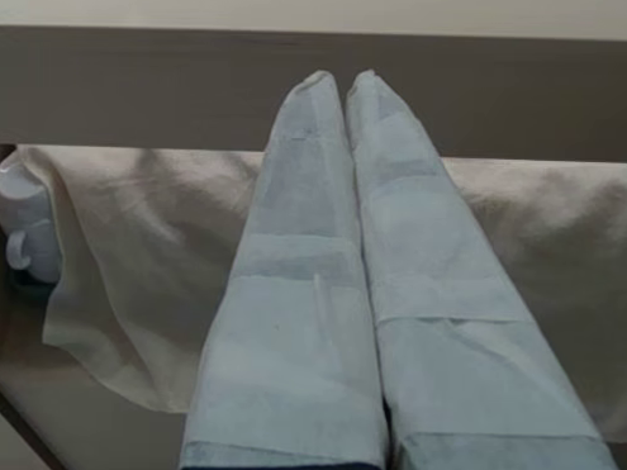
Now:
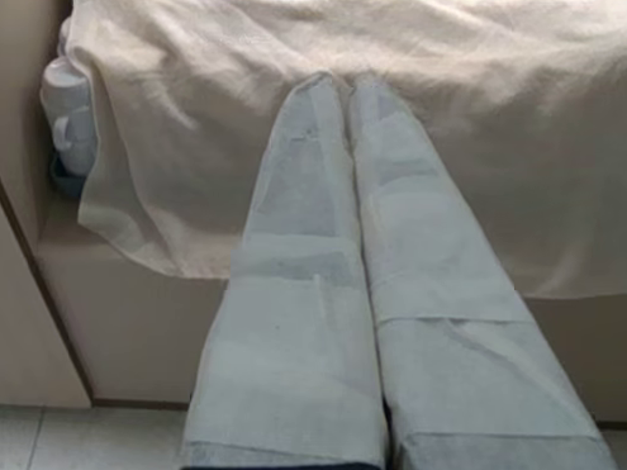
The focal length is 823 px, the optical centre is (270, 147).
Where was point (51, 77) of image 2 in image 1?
[1, 186]
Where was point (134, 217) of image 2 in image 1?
[110, 337]
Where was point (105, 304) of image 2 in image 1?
[81, 420]
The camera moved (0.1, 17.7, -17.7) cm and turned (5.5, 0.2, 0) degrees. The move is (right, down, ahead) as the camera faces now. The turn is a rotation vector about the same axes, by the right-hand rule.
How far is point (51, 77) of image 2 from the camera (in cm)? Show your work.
Match in image 1: (1, 186)
Lens distortion: small
With the camera's turn undone = (1, 186) rotated by (-5.5, -0.2, 0) degrees = (-5, 266)
Disparity in y = 266 - 77 = 189 px
Pixels from centre = 266 - 147 = 119 px
Depth = (focal length × move down - pixels from centre × move ahead) / disparity = (823 × 17.7 - 119 × (-17.7)) / 189 = (14567.1 - (-2106.3)) / 189 = 16673.4 / 189 = 88.2 cm
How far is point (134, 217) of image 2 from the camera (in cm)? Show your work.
Match in image 1: (110, 337)
Lens distortion: small
With the camera's turn undone = (110, 337) rotated by (-5.5, -0.2, 0) degrees = (103, 423)
Disparity in y = 423 - 217 = 206 px
Pixels from centre = 423 - 147 = 276 px
Depth = (focal length × move down - pixels from centre × move ahead) / disparity = (823 × 17.7 - 276 × (-17.7)) / 206 = (14567.1 - (-4885.2)) / 206 = 19452.3 / 206 = 94.4 cm
